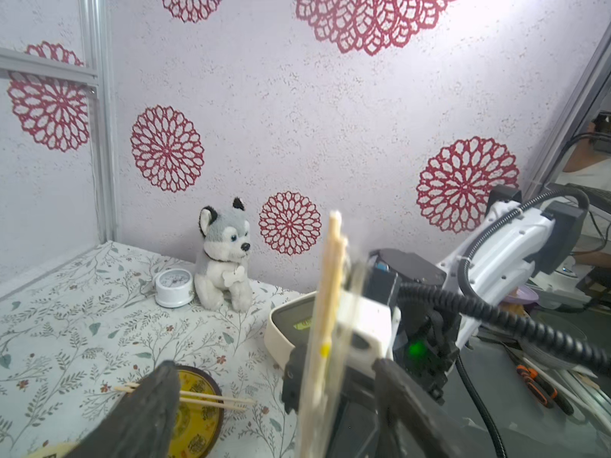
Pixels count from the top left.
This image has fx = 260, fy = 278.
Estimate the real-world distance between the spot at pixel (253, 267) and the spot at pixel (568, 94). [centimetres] 78.9 cm
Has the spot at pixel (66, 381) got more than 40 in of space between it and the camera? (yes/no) no
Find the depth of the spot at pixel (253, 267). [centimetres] 75.0 cm
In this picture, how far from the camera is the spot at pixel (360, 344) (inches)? 5.5 in
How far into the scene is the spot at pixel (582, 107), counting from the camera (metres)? 0.554 m
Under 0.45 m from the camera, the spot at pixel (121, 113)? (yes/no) no
